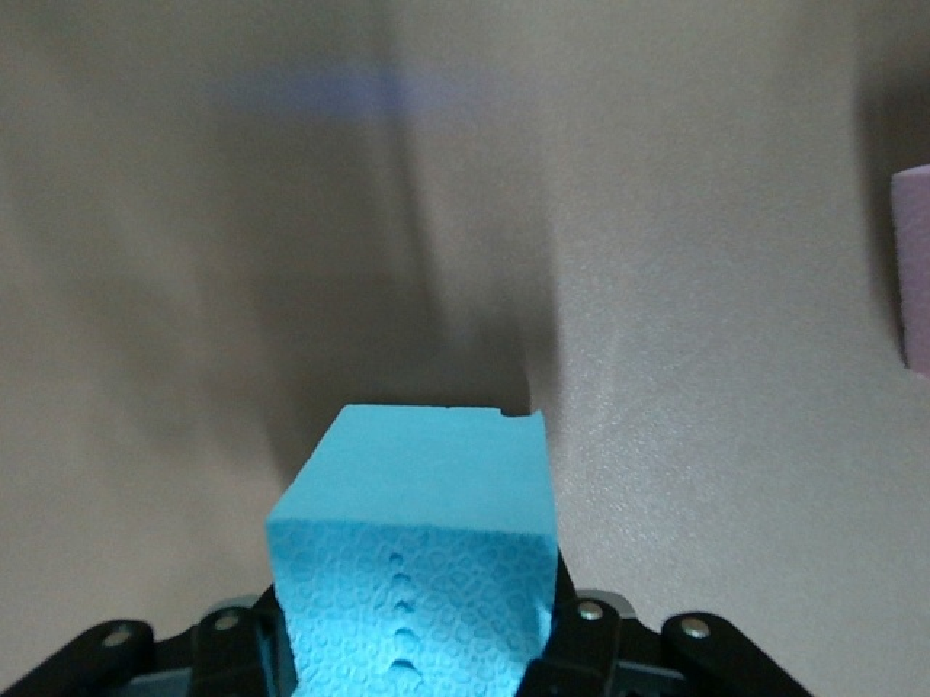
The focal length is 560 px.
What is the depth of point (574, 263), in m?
0.162
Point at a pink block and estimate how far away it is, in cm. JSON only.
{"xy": [906, 218], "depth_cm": 15.5}
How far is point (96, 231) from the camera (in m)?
0.159
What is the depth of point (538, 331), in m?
0.167
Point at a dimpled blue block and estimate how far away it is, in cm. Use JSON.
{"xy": [411, 533], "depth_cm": 10.8}
